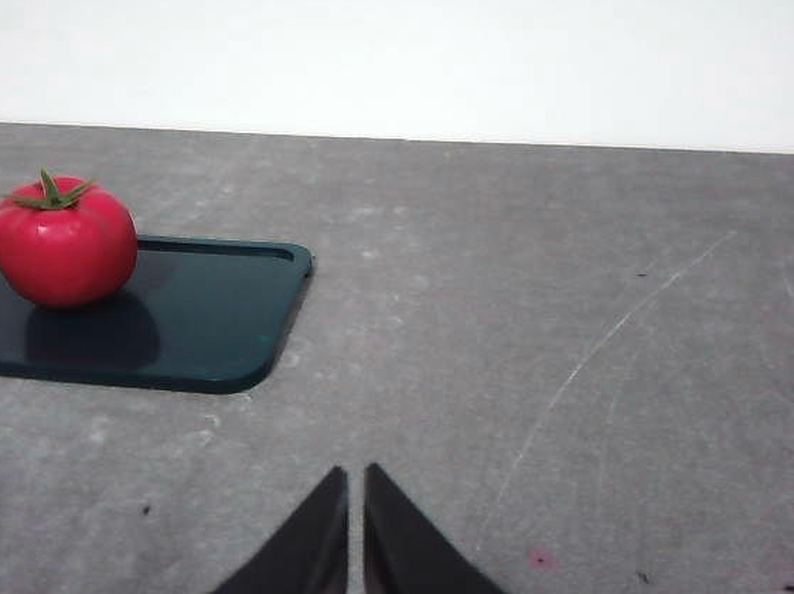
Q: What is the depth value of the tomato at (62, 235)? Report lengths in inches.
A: Depth: 13.9 in.
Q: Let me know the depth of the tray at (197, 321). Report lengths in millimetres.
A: It's 379 mm away.
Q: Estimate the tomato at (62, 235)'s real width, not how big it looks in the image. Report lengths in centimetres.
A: Close to 7.7 cm.
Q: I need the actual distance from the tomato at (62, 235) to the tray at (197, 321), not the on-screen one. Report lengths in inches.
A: ~3.4 in
